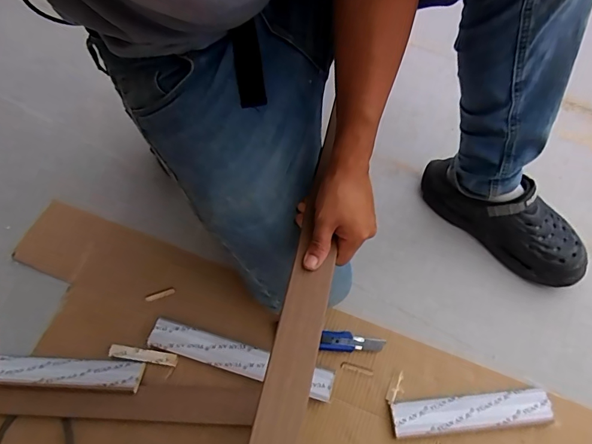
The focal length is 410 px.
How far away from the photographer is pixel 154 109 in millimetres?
508

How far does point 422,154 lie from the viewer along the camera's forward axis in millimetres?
821

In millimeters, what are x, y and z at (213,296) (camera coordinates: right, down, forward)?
(-142, 128, 700)

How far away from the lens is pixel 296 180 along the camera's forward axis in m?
0.528

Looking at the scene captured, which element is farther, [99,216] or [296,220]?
[99,216]

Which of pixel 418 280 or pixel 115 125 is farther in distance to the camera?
pixel 115 125

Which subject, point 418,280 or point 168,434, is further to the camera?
point 418,280

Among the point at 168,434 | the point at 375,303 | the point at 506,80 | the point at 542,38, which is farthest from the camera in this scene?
the point at 375,303

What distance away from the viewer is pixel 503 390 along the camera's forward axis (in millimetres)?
609

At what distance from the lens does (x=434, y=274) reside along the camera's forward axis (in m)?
0.697

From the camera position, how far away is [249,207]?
0.508m

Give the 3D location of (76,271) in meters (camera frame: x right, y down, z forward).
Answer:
(-0.377, 0.086, 0.698)

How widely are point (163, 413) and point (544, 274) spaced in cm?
63.1

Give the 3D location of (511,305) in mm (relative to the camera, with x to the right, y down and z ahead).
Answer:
(361, 140, 679)

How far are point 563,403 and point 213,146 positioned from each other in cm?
62.7

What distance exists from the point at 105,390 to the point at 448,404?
50.3cm

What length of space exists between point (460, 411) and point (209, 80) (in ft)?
1.892

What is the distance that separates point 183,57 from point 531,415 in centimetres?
68.0

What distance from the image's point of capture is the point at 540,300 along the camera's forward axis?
2.233 ft

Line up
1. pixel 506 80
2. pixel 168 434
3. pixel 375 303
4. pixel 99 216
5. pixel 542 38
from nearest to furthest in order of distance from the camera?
pixel 542 38, pixel 506 80, pixel 168 434, pixel 375 303, pixel 99 216

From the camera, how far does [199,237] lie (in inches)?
29.31

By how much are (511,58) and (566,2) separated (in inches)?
2.84

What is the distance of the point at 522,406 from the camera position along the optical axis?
0.597 m
